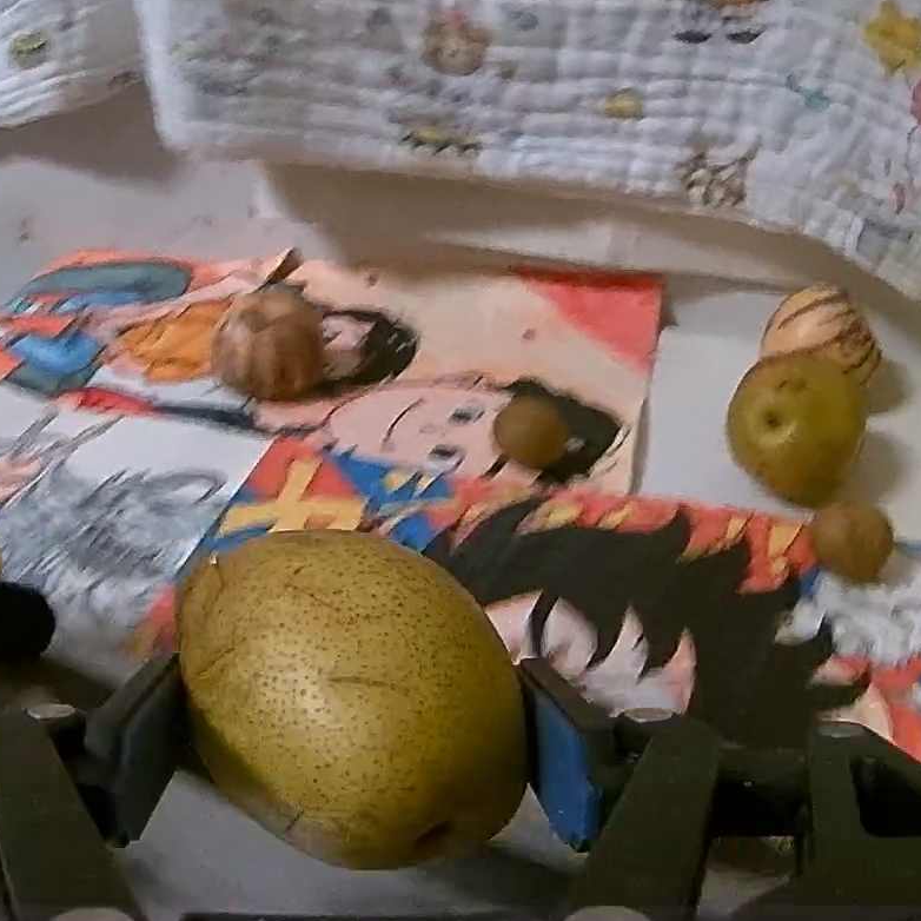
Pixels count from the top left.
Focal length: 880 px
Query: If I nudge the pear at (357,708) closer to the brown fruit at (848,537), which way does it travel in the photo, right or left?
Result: Right.
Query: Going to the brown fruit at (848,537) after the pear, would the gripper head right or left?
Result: Right.
